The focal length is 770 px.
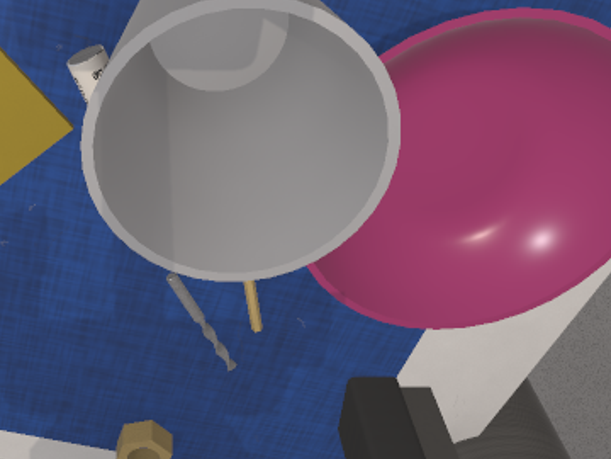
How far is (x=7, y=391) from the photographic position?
1.173ft

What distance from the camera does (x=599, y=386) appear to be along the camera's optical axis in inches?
65.50

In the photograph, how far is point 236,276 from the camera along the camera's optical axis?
0.214 m

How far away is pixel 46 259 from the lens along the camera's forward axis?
319 mm

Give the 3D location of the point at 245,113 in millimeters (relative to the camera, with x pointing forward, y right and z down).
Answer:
(273, -22, -40)

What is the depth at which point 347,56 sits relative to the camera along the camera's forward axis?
0.212 meters

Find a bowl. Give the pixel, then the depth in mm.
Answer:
(504,169), 324 mm

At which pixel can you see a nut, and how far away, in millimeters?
(143, 458), 387 millimeters

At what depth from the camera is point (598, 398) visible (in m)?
1.683

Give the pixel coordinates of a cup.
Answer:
(238,121)

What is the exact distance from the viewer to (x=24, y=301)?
0.329 m

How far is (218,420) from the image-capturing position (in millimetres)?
387

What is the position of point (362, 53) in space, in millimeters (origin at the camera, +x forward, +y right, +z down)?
(184, 12, -40)
